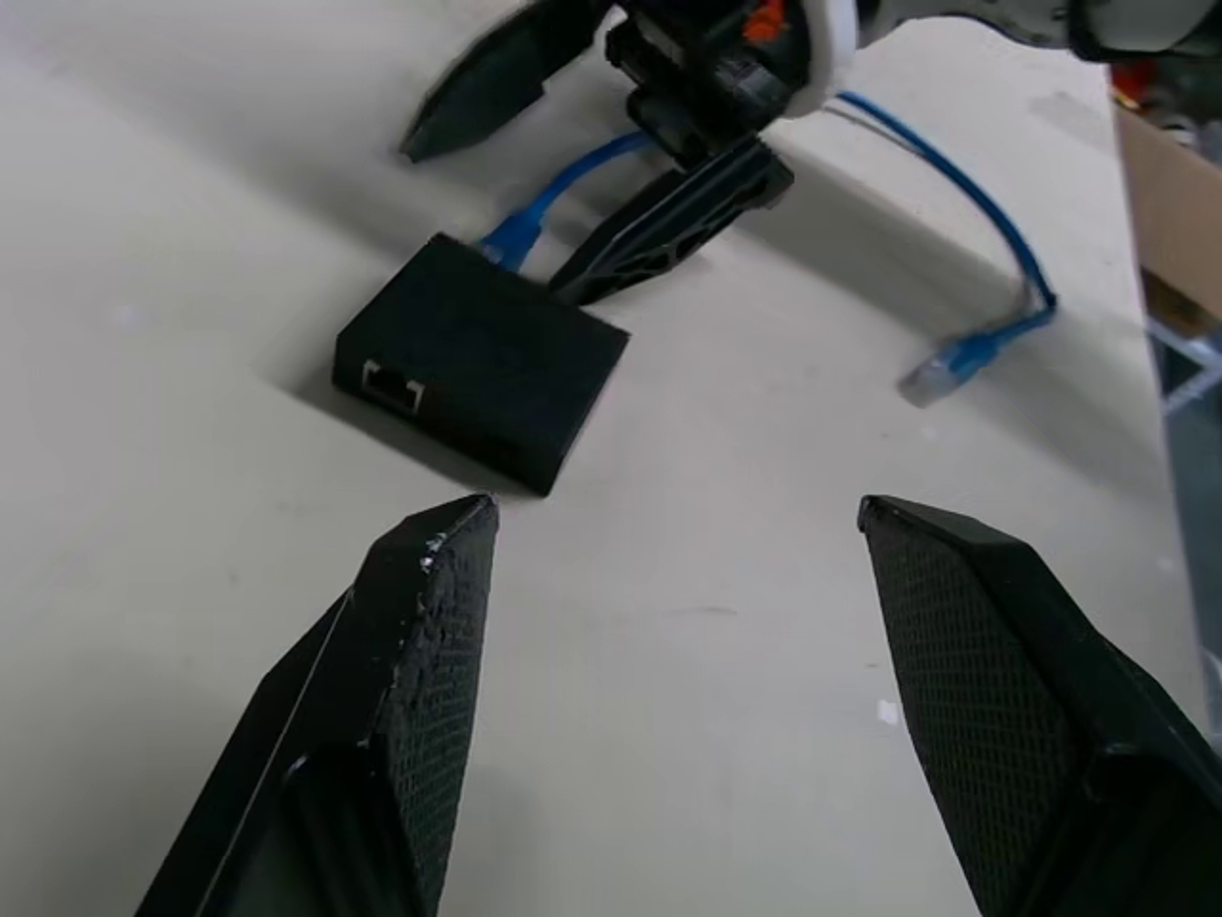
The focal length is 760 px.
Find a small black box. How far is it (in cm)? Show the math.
Position in the image: (464, 348)
Edges: (373, 301), (586, 412)
Size in pixels = sqrt((586 - 373)^2 + (412 - 301)^2) = 240 px
Physical size: about 5.4 cm
Distance = focal length * physical size / size in pixels = 760 * 5.4 / 240 = 17.1 cm
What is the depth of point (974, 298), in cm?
28.7
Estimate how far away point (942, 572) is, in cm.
8.1
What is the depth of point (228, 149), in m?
0.198
